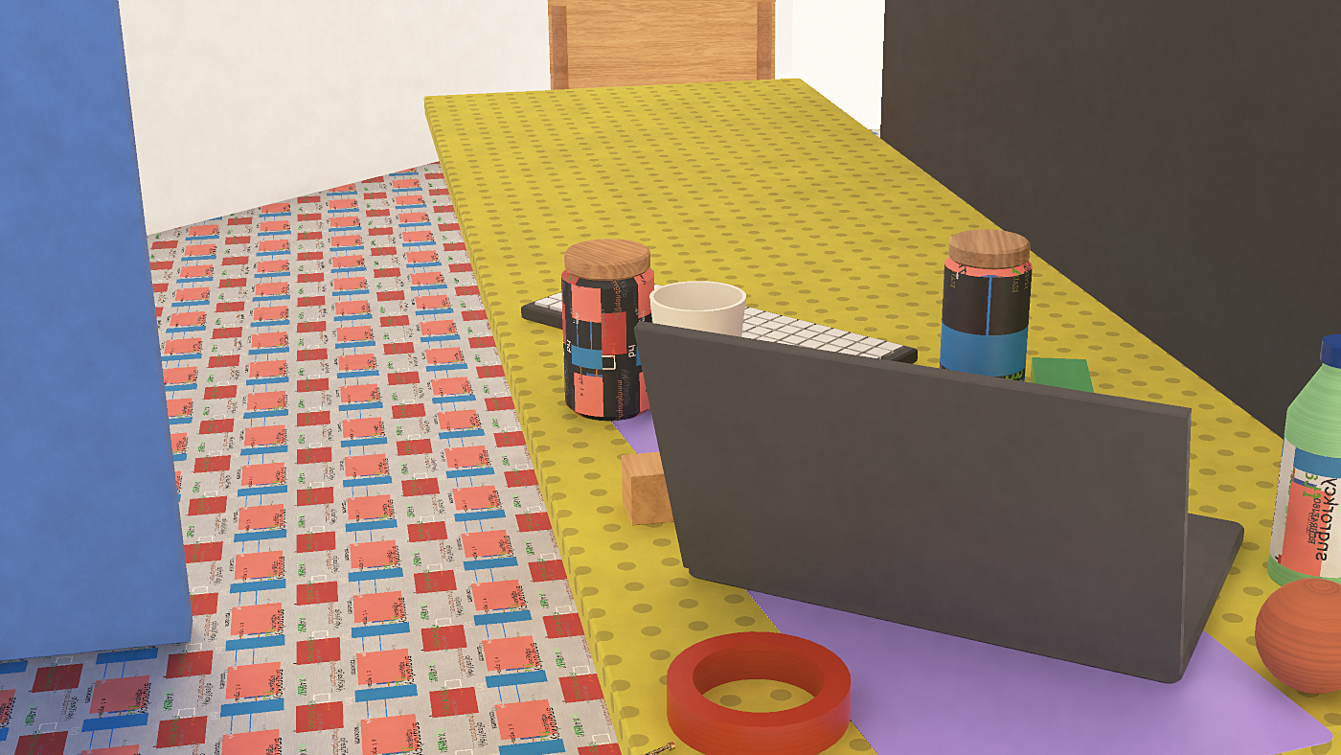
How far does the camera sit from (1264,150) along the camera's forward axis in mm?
1649

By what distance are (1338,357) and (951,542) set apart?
0.280 meters

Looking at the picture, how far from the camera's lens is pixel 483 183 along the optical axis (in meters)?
2.150

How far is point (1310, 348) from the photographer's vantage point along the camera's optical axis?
1597mm

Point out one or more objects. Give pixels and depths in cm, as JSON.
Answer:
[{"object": "jar", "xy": [987, 304], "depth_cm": 137.1}, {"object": "laptop", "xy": [938, 498], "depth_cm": 103.3}]

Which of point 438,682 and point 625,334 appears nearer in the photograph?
point 625,334

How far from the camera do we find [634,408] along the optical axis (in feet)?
4.700

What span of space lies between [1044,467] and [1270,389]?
78.1cm

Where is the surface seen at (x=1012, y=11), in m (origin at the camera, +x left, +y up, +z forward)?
(-0.432, 0.462, 2.224)

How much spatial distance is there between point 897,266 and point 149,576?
1.373m

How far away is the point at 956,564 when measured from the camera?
1.061 meters

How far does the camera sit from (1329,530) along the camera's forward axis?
1.129 metres

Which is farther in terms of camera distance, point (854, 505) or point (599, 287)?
point (599, 287)

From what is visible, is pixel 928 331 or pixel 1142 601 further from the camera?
pixel 928 331

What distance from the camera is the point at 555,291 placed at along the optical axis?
5.754 ft

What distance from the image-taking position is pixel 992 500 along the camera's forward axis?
3.328 ft

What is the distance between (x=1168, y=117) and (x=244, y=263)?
3.136 meters

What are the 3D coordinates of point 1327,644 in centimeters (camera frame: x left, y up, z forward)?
(-37.2, -15.1, 99.9)
